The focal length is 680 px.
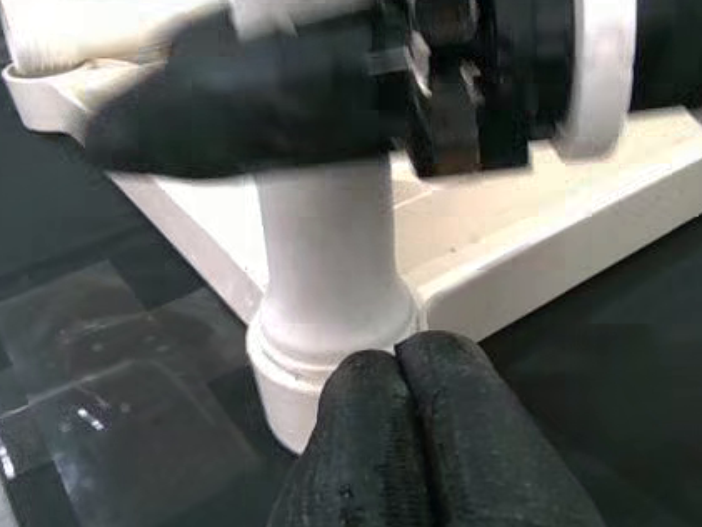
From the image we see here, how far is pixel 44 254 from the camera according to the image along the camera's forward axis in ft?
0.965

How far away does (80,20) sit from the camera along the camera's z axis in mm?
393

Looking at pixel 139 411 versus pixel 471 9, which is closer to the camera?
pixel 471 9

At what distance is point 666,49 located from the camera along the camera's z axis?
11.1 cm

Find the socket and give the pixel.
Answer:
(319, 374)

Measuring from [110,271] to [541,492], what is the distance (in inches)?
9.87

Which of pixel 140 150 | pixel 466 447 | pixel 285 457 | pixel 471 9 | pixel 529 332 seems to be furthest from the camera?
pixel 529 332

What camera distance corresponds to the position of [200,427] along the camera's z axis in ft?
0.683

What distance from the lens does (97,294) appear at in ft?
0.881

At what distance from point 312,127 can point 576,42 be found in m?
0.046

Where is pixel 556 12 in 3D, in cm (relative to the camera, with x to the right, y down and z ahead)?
(3.3, -3.9, 10.7)

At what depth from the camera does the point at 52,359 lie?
9.38 inches

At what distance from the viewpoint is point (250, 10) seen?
0.126m

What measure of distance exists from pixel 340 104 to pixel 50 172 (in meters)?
0.286

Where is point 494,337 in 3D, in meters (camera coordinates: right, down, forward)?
(0.051, 0.026, 0.233)

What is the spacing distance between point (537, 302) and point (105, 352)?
0.155 metres

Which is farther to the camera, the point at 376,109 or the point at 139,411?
the point at 139,411

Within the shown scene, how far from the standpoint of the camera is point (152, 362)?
0.234 m
